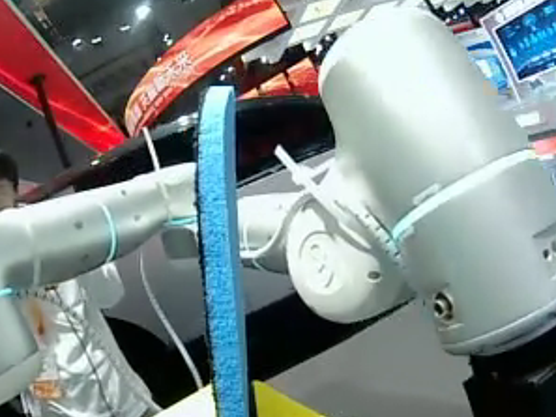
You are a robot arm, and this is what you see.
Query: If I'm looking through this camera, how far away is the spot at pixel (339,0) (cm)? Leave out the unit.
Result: 705.8
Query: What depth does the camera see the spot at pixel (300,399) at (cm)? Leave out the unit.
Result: 79.7
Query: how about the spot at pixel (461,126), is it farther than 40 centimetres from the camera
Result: No
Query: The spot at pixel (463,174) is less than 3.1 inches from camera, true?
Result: No
